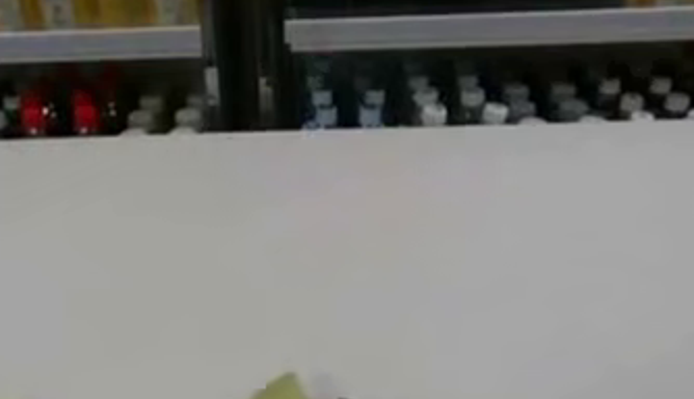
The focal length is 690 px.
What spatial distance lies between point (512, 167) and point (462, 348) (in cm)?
15.3

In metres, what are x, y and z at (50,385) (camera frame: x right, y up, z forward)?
(-0.109, -0.068, 0.238)

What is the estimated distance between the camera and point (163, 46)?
87.5 centimetres

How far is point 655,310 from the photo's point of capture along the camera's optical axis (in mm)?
287

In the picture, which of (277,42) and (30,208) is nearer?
(30,208)

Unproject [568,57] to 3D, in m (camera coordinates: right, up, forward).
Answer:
(0.336, 0.214, 1.131)

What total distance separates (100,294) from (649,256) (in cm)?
24.3

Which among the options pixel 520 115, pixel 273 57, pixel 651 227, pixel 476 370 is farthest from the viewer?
pixel 520 115

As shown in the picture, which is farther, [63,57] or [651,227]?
[63,57]

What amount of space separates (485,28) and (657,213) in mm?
577

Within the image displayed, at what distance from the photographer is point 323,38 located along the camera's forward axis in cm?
87.3

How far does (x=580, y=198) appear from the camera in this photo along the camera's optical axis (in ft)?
1.193

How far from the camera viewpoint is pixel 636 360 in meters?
0.261

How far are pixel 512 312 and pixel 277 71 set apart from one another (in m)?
0.618

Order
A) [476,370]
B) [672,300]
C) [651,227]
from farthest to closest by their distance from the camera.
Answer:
[651,227] > [672,300] > [476,370]

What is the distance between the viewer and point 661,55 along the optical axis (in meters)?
1.147

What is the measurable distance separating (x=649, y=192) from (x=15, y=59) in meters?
0.793

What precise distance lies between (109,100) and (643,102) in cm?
77.3

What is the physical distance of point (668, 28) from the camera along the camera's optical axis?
2.948 feet

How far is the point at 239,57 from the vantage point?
2.721 ft

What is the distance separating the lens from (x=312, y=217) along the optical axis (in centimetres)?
34.4

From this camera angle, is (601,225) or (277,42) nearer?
(601,225)

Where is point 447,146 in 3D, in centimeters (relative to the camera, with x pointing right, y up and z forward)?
(5.7, 2.9, 41.1)
